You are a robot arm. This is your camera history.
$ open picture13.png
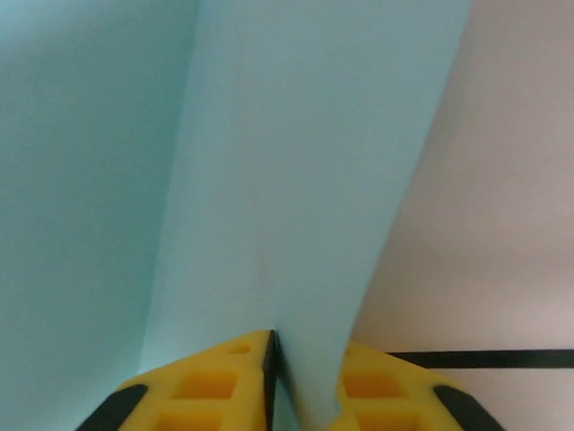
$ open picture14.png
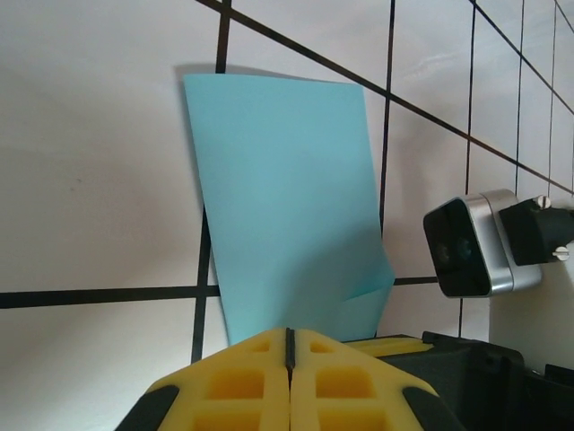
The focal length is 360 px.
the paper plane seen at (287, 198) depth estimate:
15 cm.
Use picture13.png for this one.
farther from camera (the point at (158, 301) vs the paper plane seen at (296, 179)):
The point at (158, 301).
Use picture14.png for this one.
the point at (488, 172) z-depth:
28 cm.
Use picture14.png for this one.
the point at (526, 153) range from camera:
33 cm.
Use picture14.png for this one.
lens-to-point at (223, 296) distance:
13 cm.
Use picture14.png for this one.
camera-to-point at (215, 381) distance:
7 cm.
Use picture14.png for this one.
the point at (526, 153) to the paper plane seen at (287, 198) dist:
30 cm.
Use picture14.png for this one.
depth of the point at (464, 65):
25 cm.
